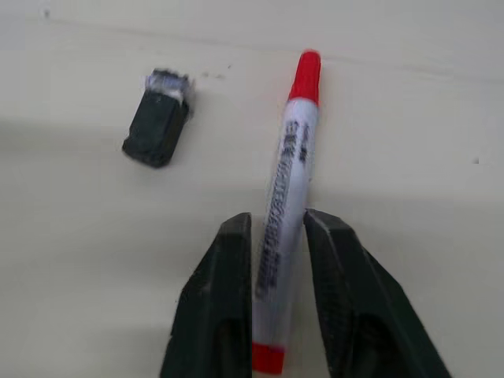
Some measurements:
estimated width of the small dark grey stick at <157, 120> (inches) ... 0.8
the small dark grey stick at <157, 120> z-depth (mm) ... 123
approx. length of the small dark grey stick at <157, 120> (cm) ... 4.0
